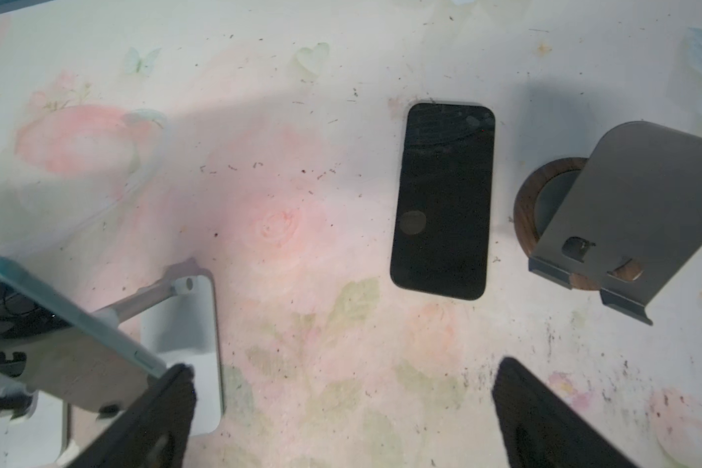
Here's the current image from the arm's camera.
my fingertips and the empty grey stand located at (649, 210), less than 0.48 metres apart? yes
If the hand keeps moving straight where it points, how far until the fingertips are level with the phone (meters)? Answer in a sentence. Depth-wise, along the approach, the phone lies in front of the fingers by 0.175 metres.
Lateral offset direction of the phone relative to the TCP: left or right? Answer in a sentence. To line up with the phone, the gripper must shift right.
